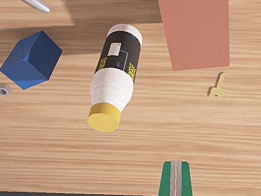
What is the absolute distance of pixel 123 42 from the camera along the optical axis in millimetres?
335

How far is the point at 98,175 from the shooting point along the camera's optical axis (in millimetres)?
674

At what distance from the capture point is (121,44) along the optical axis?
33.3 centimetres

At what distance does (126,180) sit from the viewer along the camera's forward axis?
2.226 ft

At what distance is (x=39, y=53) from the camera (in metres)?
0.371

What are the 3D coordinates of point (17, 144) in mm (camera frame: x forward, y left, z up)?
(610, 217, -90)

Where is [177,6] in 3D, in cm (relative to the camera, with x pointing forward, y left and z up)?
(23.5, -3.9, 7.6)

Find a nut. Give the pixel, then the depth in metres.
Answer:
(3,89), 0.471 metres

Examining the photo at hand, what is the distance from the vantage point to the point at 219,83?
0.406 metres

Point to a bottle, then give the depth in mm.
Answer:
(114,77), 298 mm

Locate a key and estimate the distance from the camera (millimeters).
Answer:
(218, 89), 414 millimeters

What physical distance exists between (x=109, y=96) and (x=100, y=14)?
0.120 m

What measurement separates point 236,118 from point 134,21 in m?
0.240

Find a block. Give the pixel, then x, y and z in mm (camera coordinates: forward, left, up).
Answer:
(193, 6), at (232, -52, 76)

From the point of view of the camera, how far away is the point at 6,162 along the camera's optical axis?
67.6cm

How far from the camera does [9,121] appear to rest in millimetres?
552
